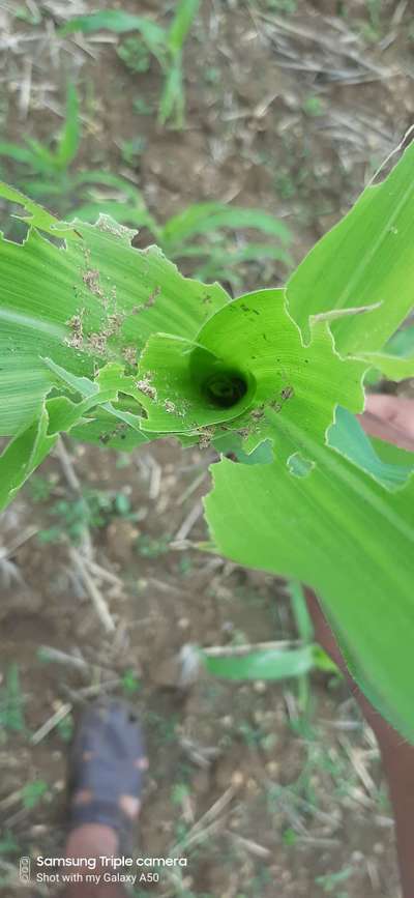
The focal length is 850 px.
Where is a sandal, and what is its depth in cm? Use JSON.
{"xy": [108, 770], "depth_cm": 109.6}
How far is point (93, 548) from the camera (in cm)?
107.0
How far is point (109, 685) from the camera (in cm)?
107.4
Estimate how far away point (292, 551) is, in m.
0.534
